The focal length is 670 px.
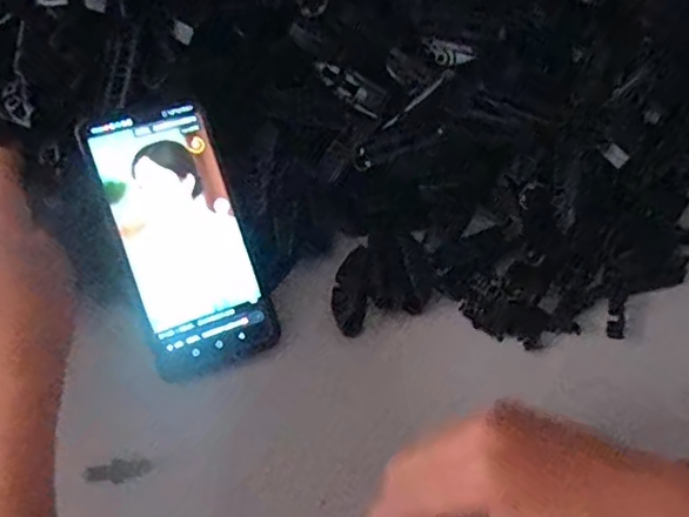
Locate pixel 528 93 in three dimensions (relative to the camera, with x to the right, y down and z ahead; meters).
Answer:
(0.141, -0.127, 0.512)

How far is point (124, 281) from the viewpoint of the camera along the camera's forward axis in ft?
1.346

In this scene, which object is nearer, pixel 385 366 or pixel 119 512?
pixel 119 512

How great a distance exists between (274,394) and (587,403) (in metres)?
0.204

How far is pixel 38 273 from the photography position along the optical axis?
0.353m

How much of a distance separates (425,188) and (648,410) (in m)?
0.213

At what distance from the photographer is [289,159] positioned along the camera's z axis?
0.476 m

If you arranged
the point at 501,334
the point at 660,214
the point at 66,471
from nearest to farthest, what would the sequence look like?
1. the point at 66,471
2. the point at 501,334
3. the point at 660,214

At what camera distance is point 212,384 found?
41.7 cm

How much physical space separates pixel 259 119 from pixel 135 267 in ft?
0.448

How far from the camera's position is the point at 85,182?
16.08 inches

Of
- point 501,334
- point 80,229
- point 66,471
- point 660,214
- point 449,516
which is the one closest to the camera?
point 449,516

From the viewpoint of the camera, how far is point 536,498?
0.308 metres

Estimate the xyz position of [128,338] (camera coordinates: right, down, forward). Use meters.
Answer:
(-0.132, 0.049, 0.406)

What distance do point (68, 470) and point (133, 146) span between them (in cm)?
19.5

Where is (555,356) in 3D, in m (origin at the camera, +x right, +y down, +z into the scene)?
(0.142, 0.066, 0.448)

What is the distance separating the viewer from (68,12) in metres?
0.430

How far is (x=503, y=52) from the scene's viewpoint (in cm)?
52.4

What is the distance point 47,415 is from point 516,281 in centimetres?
30.6

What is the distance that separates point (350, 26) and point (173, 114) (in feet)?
0.513

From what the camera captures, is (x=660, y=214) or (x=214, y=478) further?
(x=660, y=214)

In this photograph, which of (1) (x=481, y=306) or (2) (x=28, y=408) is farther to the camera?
(1) (x=481, y=306)

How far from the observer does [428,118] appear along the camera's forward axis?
498 mm
